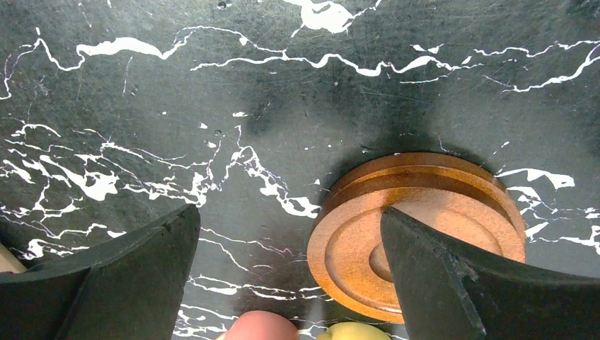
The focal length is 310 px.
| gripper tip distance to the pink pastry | 154 mm |
